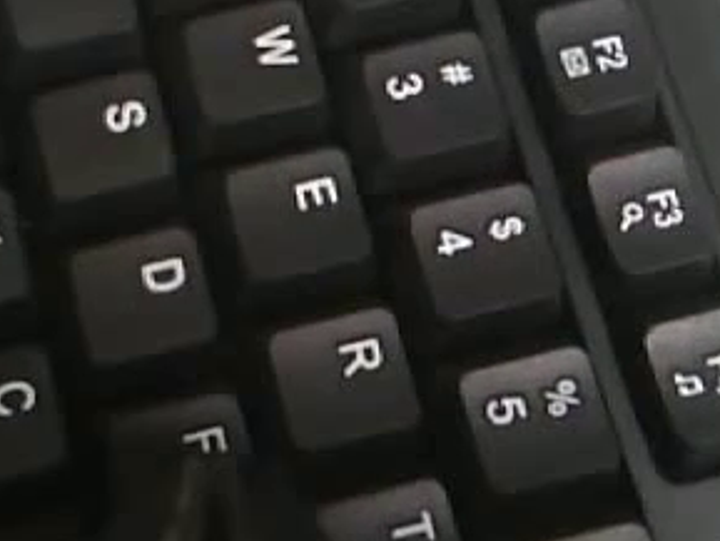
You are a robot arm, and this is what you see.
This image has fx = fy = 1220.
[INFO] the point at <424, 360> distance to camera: 0.137m
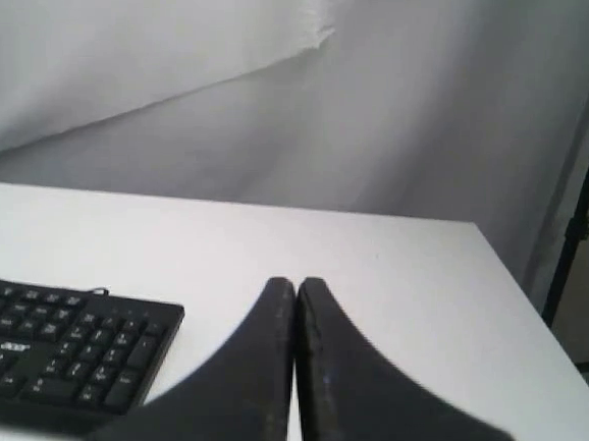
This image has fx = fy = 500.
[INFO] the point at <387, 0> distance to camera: 0.823m
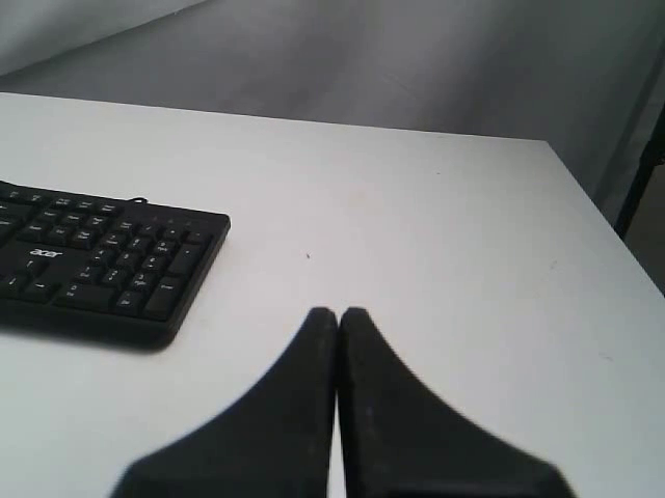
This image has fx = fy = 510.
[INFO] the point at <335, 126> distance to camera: 0.679m
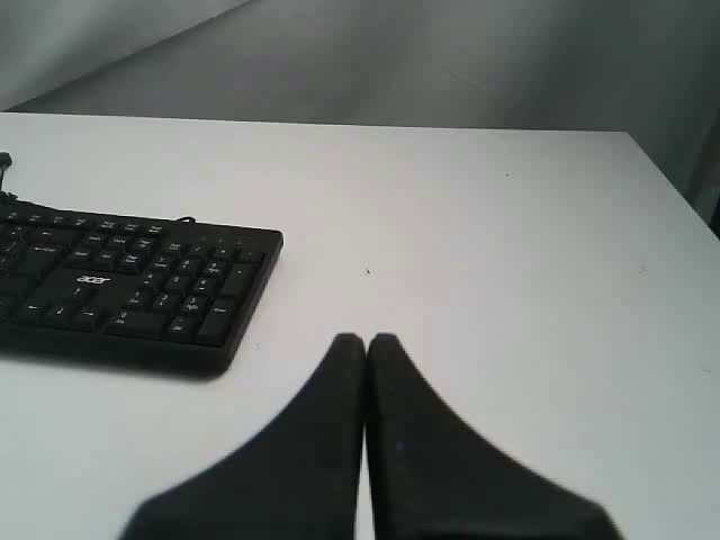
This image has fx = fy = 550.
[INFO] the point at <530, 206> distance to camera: 0.526m
